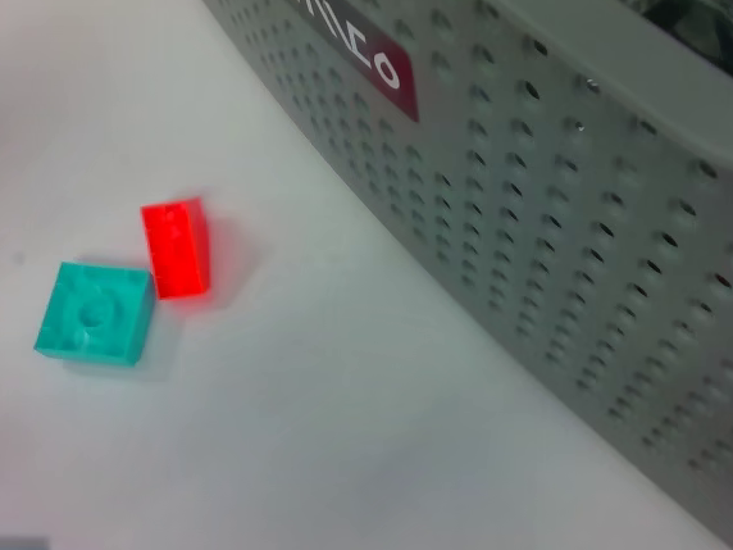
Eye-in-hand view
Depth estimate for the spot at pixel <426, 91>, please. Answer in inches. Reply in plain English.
The spot at pixel <426, 91> has a depth from the camera of 6.0 in.
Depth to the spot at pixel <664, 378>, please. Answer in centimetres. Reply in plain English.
The range from the camera to the spot at pixel <664, 378> is 15.8 cm.
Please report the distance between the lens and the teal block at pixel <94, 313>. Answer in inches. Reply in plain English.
Measured from the camera, the teal block at pixel <94, 313> is 9.9 in away.
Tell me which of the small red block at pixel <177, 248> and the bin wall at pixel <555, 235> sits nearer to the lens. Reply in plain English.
The nearer to the camera, of the small red block at pixel <177, 248> and the bin wall at pixel <555, 235>, is the bin wall.
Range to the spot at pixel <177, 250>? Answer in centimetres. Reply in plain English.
The z-distance from the camera to the spot at pixel <177, 250> is 25.3 cm.
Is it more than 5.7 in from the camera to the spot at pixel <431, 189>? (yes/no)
yes
